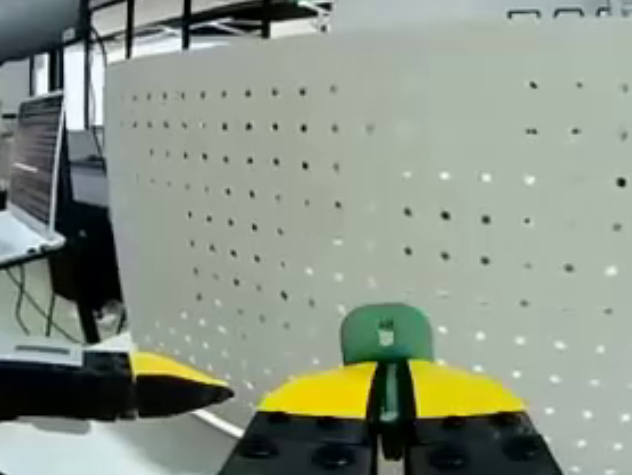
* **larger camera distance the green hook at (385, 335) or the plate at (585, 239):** plate
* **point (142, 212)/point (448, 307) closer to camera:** point (448, 307)
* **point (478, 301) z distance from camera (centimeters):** 28.8
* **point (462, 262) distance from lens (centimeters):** 28.6
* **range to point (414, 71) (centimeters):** 27.1
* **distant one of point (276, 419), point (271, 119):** point (271, 119)
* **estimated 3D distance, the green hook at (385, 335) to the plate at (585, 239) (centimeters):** 17.4
